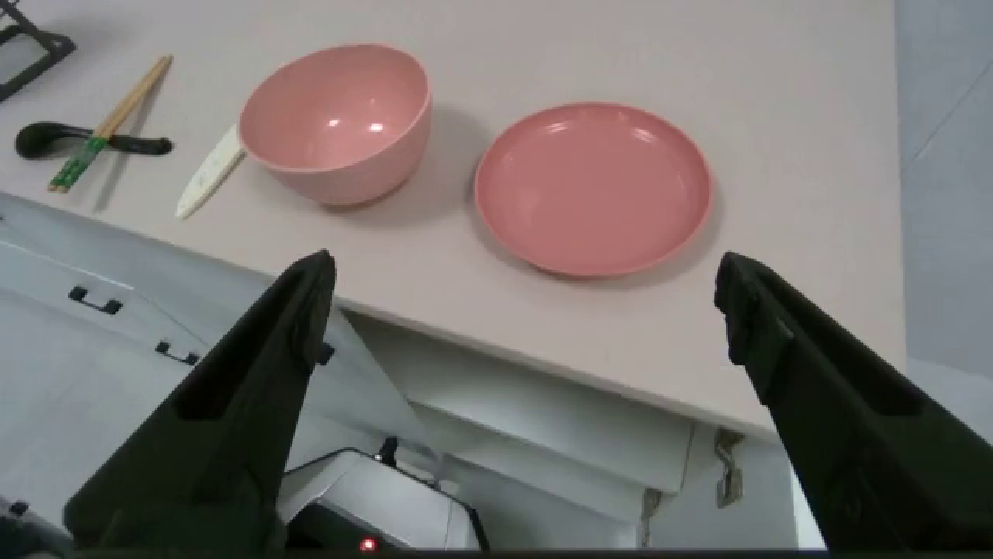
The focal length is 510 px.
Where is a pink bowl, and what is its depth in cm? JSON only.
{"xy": [332, 120], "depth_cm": 42.8}
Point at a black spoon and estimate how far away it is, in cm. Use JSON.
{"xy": [38, 142], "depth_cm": 48.4}
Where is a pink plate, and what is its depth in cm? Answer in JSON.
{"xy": [591, 185], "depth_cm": 38.8}
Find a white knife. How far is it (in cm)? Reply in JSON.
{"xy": [208, 171], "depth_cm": 44.1}
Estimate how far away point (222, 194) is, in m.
0.434
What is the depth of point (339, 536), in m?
0.827
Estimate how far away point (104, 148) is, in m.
0.493
